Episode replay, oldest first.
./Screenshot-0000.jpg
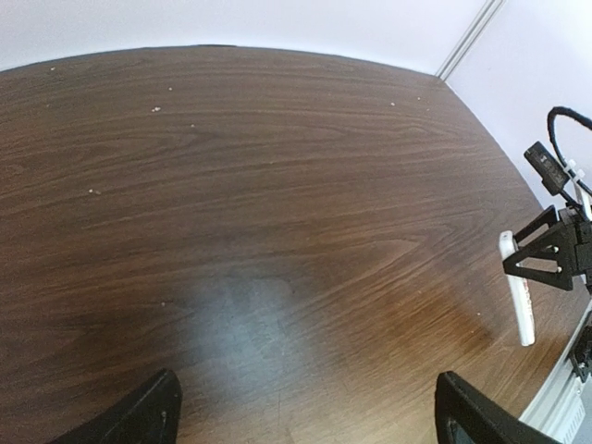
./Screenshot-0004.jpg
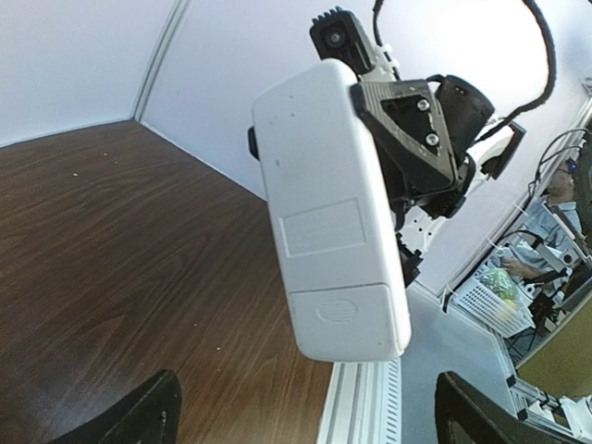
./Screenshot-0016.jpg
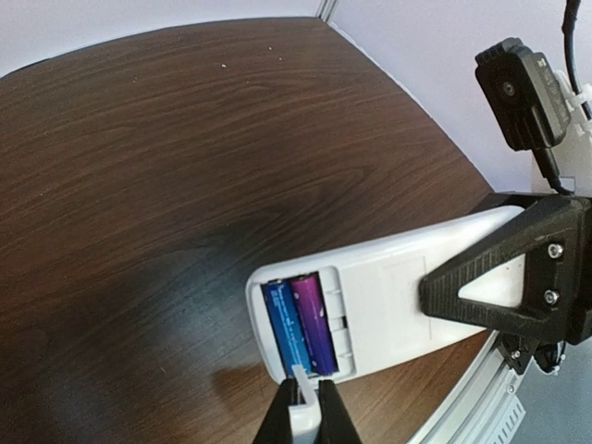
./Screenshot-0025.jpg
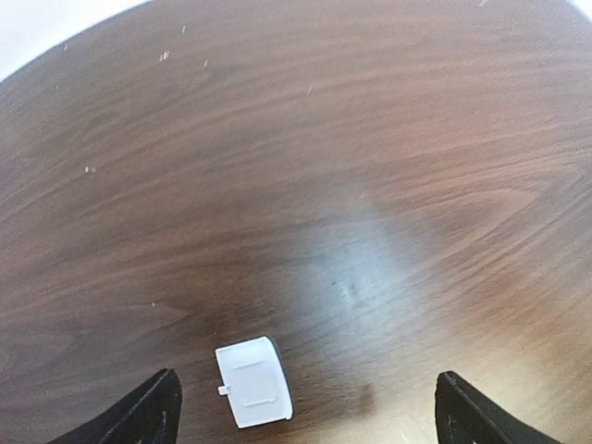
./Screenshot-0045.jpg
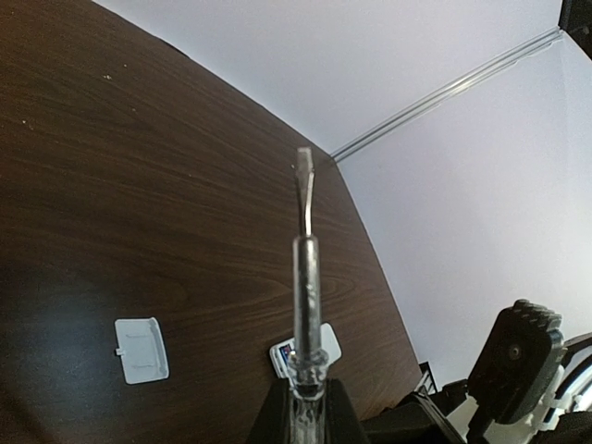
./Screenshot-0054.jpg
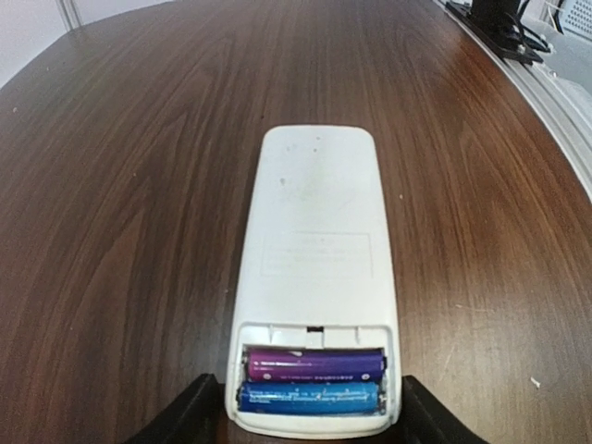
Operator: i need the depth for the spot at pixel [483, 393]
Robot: roughly 9.2 cm
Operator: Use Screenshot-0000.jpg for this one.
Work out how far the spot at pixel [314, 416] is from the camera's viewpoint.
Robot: roughly 22.4 cm
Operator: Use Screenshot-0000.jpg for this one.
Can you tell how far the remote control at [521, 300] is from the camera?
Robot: roughly 27.7 cm
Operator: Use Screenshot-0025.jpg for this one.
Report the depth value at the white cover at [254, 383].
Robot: roughly 16.0 cm
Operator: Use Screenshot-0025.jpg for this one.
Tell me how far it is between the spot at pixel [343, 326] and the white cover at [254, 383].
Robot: roughly 6.1 cm
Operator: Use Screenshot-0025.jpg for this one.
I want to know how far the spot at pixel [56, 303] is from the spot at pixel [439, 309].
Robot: roughly 27.0 cm
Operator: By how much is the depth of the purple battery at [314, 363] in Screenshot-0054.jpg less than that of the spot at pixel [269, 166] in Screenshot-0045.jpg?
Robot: 46.2 cm
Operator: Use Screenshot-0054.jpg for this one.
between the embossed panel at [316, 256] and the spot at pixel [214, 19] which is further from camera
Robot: the spot at pixel [214, 19]
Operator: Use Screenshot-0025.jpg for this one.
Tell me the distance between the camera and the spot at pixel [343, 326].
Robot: roughly 17.3 cm
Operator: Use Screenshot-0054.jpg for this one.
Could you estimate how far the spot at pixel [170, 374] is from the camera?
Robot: roughly 10.0 cm
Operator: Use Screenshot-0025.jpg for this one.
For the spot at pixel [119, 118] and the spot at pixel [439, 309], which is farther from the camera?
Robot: the spot at pixel [119, 118]
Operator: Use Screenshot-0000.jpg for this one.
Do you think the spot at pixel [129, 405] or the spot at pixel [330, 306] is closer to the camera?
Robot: the spot at pixel [129, 405]
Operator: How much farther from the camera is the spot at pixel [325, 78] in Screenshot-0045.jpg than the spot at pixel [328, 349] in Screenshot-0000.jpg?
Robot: 43.9 cm
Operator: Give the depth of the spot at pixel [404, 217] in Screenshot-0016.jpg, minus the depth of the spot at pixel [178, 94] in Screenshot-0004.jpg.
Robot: -35.9 cm
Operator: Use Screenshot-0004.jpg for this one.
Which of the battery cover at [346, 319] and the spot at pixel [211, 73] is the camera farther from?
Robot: the spot at pixel [211, 73]
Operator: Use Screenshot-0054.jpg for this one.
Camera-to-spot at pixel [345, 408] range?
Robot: roughly 8.0 cm
